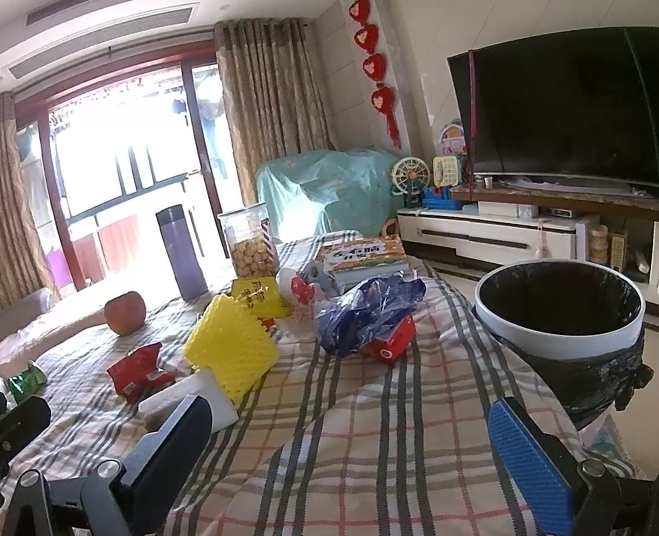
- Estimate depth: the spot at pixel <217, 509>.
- About 173 millimeters.
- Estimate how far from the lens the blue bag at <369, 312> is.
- About 271 millimeters.
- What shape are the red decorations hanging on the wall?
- Heart-shaped
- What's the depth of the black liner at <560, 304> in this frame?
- About 364 millimeters.
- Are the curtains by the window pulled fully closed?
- No, the curtains are open.
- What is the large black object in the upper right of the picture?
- It is a flat-screen television.
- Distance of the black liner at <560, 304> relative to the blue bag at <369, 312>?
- About 290 millimeters.
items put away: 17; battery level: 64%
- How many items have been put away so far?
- 17 items
